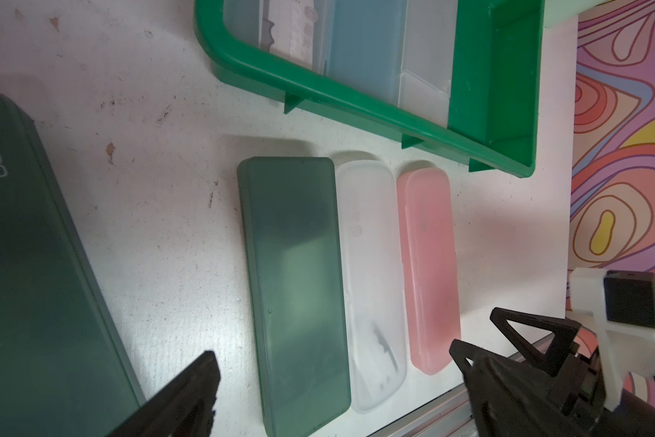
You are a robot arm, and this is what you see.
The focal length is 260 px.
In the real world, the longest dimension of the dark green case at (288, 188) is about 192 mm.
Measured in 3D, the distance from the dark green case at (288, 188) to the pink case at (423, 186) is 155 mm.
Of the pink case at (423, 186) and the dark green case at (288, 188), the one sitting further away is the pink case.
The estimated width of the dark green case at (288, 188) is 70 mm.
